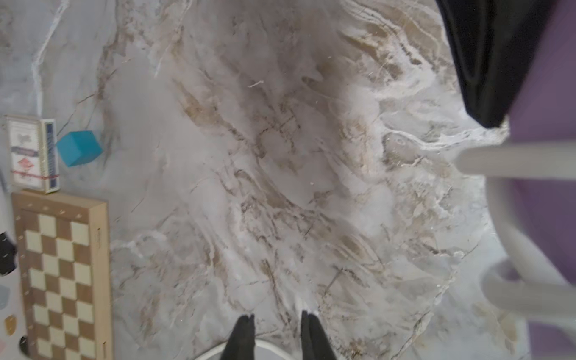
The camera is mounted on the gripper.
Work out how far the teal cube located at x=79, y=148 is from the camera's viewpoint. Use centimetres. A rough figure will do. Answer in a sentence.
The teal cube located at x=79, y=148 appears at a camera distance of 32 centimetres.
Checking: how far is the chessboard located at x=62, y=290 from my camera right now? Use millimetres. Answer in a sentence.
The distance from the camera to the chessboard located at x=62, y=290 is 363 millimetres.
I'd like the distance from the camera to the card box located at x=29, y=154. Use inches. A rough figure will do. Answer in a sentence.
Looking through the camera, the card box located at x=29, y=154 is about 14 inches away.
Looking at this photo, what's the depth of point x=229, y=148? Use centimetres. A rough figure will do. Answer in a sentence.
Seen from the camera, point x=229, y=148 lies at a depth of 31 centimetres.
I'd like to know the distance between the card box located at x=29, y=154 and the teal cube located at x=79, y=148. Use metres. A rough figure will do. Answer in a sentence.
A string stretched from the card box located at x=29, y=154 to the teal cube located at x=79, y=148 would measure 0.09 metres.
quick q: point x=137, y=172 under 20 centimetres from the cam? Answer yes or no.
No
